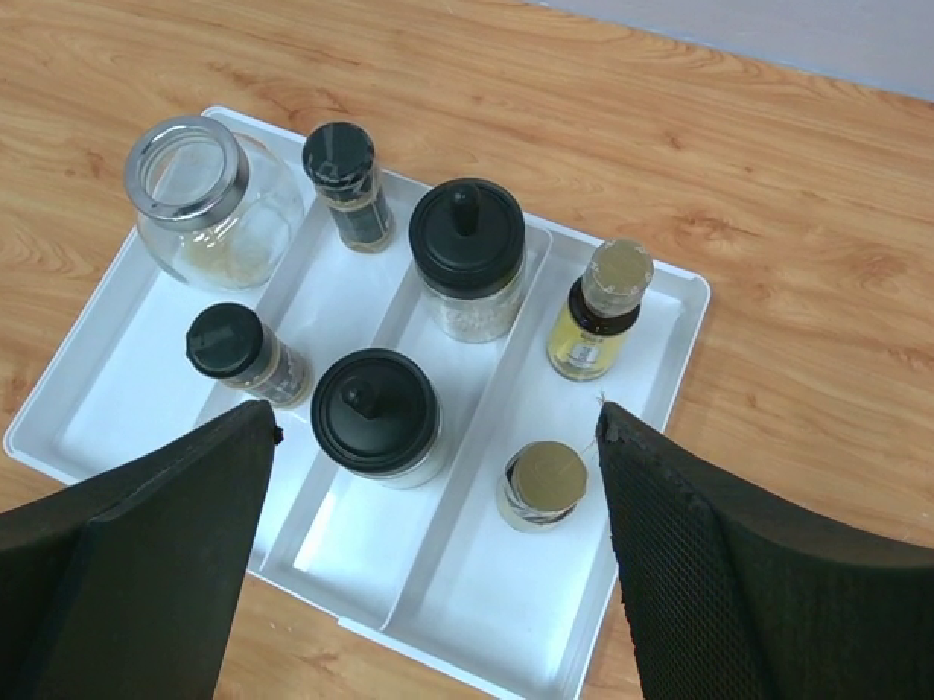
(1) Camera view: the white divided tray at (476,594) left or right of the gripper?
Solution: right
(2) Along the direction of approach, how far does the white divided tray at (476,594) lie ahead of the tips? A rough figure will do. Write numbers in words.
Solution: five centimetres
